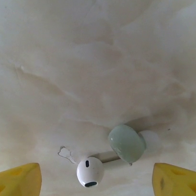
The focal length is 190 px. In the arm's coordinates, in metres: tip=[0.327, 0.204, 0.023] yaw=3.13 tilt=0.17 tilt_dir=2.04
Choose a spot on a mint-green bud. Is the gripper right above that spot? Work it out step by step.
Mint-green bud: pixel (127, 143)
Spot straight below the gripper: (94, 147)
Offset right in the picture ≈ 0.015 m
Offset up in the picture ≈ 0.015 m
Picture right, in the arm's axes = (cos(yaw), sin(yaw)) = (cos(3.13), sin(3.13)) = (-1.000, 0.012)
Picture up, in the arm's axes = (-sin(yaw), cos(yaw)) = (-0.012, -1.000)
Move = offset right × picture right + offset up × picture up = 0.015 × (-1.000, 0.012) + 0.015 × (-0.012, -1.000) = (-0.015, -0.015) m
New position = tip + move = (0.327, 0.204) + (-0.015, -0.015) = (0.312, 0.189) m
Distance to move = √((-0.015)² + (-0.015)²) = 0.021 m
Lined up (within 0.02 m)? 0.021 ≥ 0.02, so no
